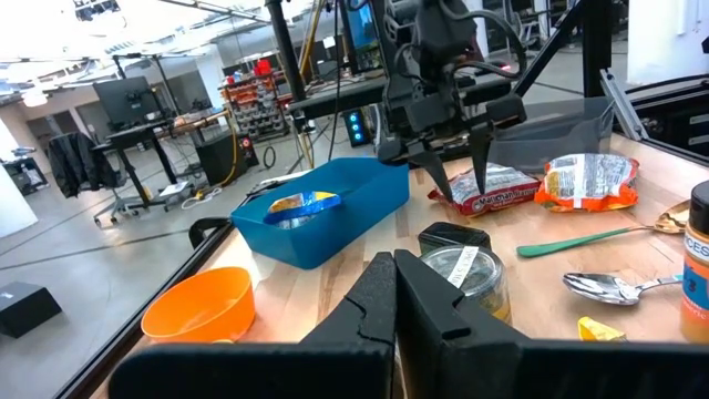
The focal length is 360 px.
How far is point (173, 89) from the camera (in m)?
4.692
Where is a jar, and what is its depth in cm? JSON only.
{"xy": [473, 272], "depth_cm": 20.2}
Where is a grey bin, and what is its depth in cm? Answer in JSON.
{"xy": [582, 136], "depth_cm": 50.7}
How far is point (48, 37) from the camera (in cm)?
423.4
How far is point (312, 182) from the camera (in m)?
0.677
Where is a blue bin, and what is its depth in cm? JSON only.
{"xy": [370, 183], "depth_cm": 52.9}
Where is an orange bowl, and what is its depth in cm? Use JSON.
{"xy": [213, 323], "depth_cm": 35.2}
